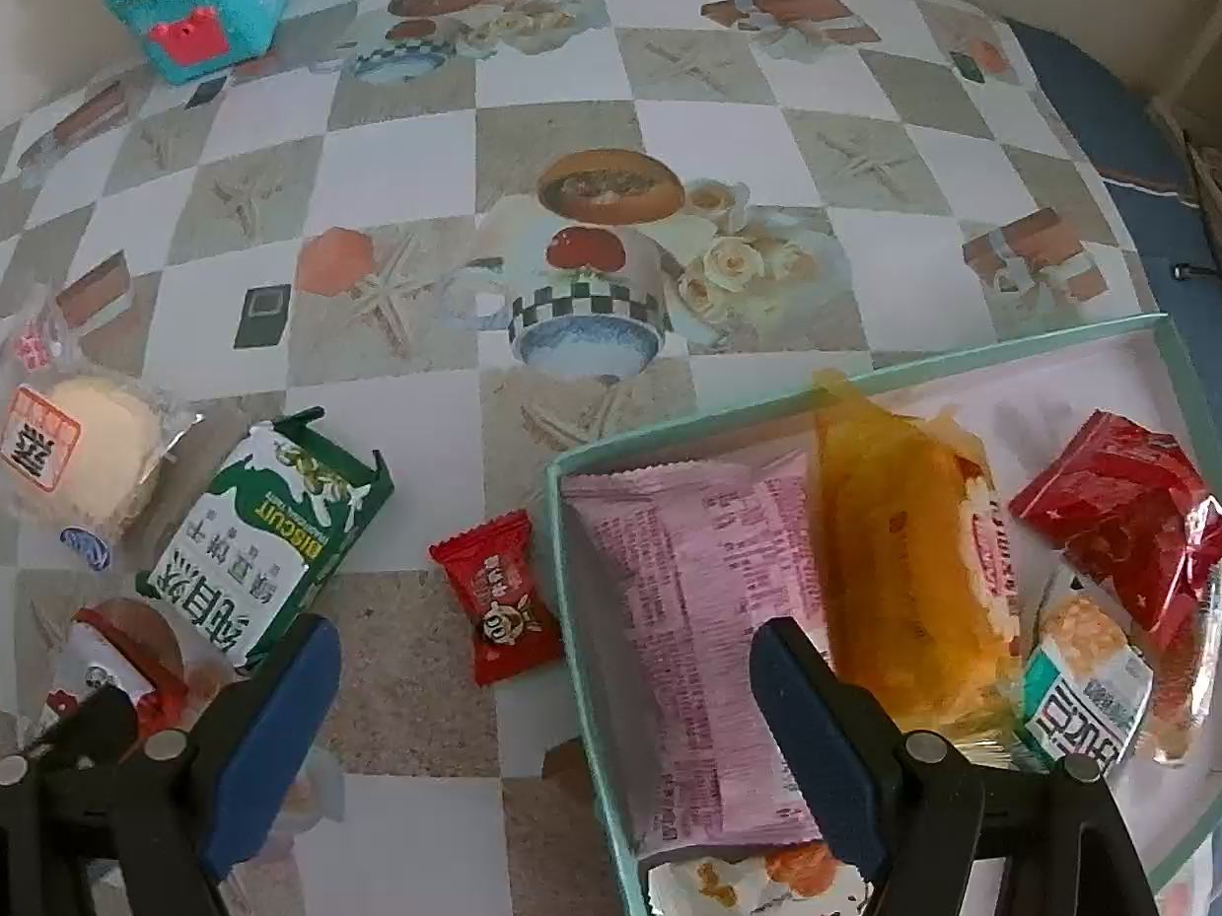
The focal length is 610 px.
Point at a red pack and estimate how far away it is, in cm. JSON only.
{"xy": [515, 629], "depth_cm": 15.3}
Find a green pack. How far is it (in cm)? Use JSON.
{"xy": [290, 500], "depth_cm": 15.3}
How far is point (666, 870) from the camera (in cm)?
13.0
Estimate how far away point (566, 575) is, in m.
0.140
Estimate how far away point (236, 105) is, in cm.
24.1
